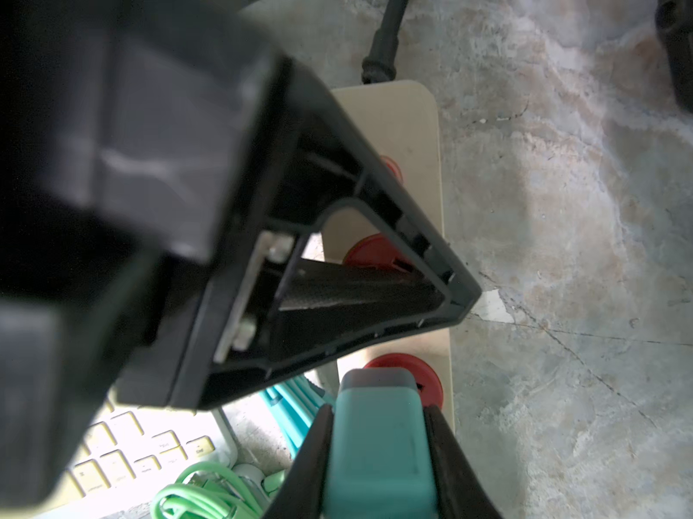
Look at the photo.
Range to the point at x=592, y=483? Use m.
0.148
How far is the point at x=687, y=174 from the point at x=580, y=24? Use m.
0.079
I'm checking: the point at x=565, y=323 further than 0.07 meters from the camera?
Yes
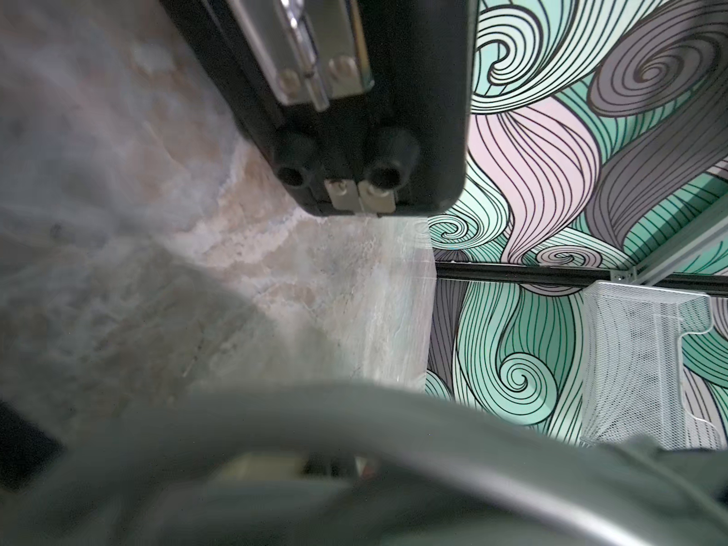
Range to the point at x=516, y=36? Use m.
0.318
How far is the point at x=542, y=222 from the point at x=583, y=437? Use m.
0.386
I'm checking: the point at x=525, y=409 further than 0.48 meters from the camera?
Yes
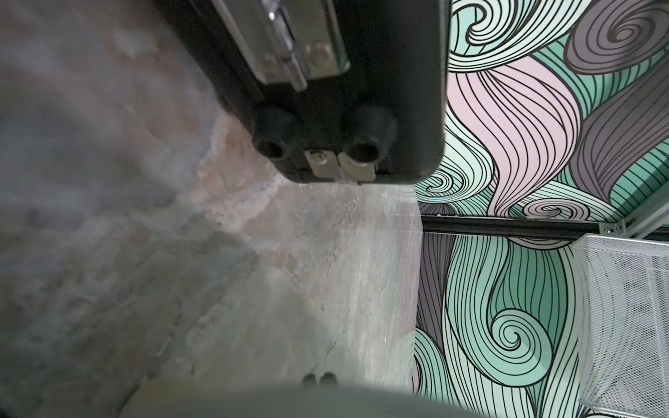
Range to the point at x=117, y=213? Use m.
0.069
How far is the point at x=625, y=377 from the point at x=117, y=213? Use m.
0.784
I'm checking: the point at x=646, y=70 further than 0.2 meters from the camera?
Yes
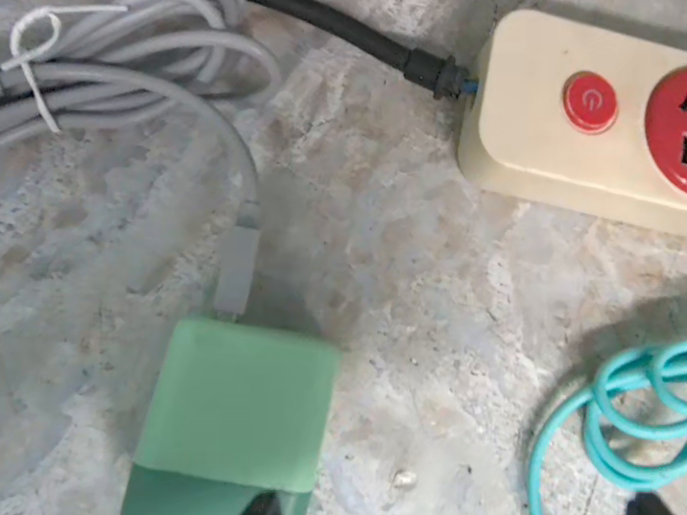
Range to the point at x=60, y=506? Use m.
0.195
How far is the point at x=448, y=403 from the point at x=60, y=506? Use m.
0.105
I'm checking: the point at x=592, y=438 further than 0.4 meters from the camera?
No
